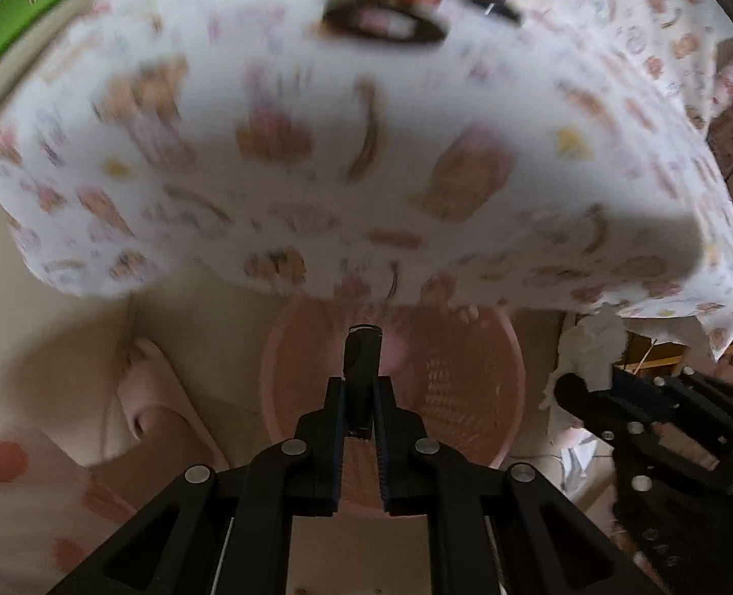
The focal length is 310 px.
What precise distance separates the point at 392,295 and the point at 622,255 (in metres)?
0.143

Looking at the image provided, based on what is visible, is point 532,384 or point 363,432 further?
point 532,384

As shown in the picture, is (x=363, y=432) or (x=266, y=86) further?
(x=363, y=432)

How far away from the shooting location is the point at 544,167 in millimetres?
77

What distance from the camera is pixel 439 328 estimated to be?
1.307 feet

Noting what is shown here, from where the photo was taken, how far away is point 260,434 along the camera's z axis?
41.5cm

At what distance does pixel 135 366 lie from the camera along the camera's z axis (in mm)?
366

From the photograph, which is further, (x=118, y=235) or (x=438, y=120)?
(x=118, y=235)

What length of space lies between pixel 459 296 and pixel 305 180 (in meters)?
0.144

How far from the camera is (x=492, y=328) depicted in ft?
0.976

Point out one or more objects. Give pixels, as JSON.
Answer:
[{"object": "tissue", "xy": [595, 343]}]

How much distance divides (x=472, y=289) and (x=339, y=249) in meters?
0.092

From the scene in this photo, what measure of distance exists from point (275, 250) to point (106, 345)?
0.392 m

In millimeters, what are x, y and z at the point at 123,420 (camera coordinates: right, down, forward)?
(-372, 187, 346)

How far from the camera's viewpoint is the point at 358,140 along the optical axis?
3.06 inches

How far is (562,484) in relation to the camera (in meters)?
0.449

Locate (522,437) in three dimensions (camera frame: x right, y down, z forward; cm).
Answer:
(27.8, 24.4, 46.3)

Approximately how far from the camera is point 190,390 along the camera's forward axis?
412mm
